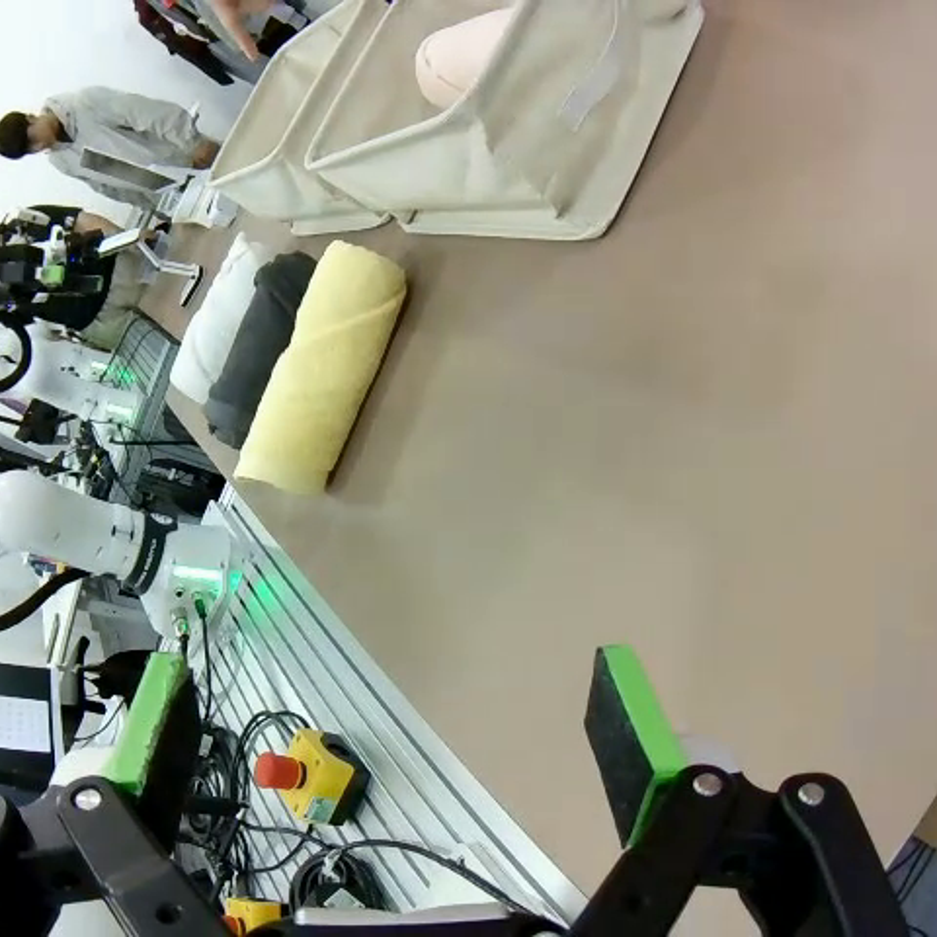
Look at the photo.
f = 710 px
Out of the red stop button and the yellow towel, which is closer in?
yellow towel
Could you tell me whether the yellow towel would fit into a gap 5 cm wide? True or false?
false
Give me the longest visible dimension of the yellow towel. Use cm.
20.9
Please determine how far apart the yellow towel @ (x=323, y=364) and the red stop button @ (x=305, y=772) are. Use cm.
40.0
